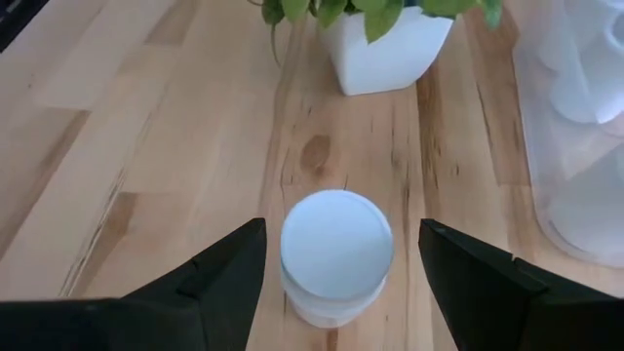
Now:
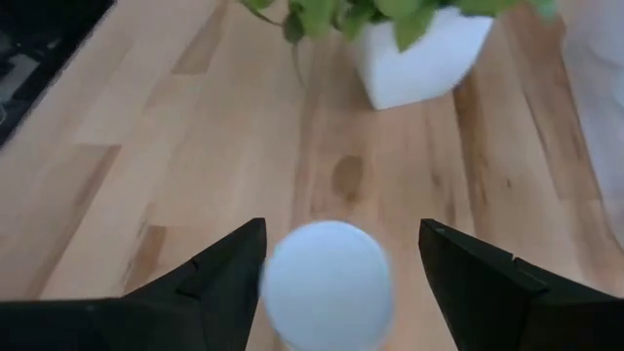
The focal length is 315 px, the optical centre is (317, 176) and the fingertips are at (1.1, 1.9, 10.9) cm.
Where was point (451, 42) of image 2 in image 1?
[415, 38]
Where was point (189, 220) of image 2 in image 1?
[162, 188]
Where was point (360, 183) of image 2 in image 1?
[327, 161]
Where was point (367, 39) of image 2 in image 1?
[341, 28]
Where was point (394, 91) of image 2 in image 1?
[363, 79]
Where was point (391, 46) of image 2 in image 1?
[362, 37]
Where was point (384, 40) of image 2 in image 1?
[356, 30]
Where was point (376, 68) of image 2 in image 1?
[348, 56]
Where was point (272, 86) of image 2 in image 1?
[248, 64]
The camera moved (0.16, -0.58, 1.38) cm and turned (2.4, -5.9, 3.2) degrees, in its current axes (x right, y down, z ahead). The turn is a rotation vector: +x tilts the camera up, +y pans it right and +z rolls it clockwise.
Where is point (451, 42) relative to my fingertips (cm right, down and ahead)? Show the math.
Match in image 1: (415, 38)
Lens distortion: small
Without the rotation = (415, 38) rotated by (-2.4, 5.9, -3.2) degrees = (442, 42)
Parallax in x = 442 - 451 = -9 px, too small to triangulate
Depth by eye ≈ 16.4 cm
Right of the camera = (x - centre x) × depth / focal length = (451 - 317) × 16.4 / 315 = 7.0 cm
Down from the camera = (y - centre y) × depth / focal length = (42 - 176) × 16.4 / 315 = -7.0 cm
Offset = (right, down, depth) - fingertips = (7.0, -7.0, 16.4) - (1.1, 1.9, 10.9) = (5.9, -8.9, 5.5) cm
Between the fingers? no
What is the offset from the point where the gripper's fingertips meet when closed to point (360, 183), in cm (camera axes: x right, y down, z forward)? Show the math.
Match in image 1: (327, 161)
Lens distortion: small
Without the rotation = (327, 161) rotated by (-2.4, 5.9, -3.2) degrees = (359, 173)
Parallax in y = 173 - 183 = -10 px
Pixels from centre = 173 - 176 = -3 px
Depth = (focal length × move down - pixels from centre × move ahead) / parallax = (315 × (-0.58) - (-3) × 1.38) / (-10) = (-182.7 - (-4.14)) / (-10) = -178.56 / (-10) = 17.9 cm
Right of the camera = (x - centre x) × depth / focal length = (360 - 317) × 17.9 / 315 = 2.4 cm
Down from the camera = (y - centre y) × depth / focal length = (183 - 176) × 17.9 / 315 = 0.4 cm
Offset = (right, down, depth) - fingertips = (2.4, 0.4, 17.9) - (1.1, 1.9, 10.9) = (1.3, -1.5, 7.0) cm
Between the fingers? no
